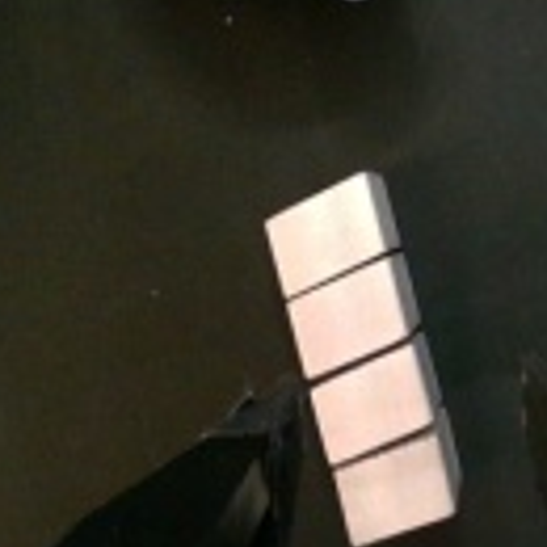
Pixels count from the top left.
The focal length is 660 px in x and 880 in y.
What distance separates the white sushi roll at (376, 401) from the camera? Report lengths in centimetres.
About 21.7 cm
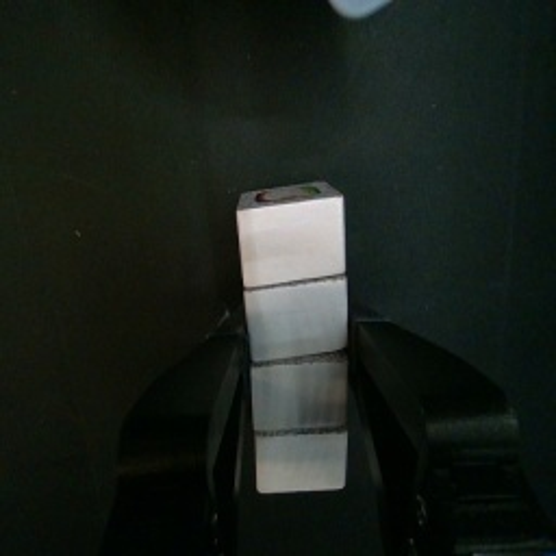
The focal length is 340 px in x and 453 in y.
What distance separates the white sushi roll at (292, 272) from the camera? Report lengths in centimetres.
About 12.0 cm
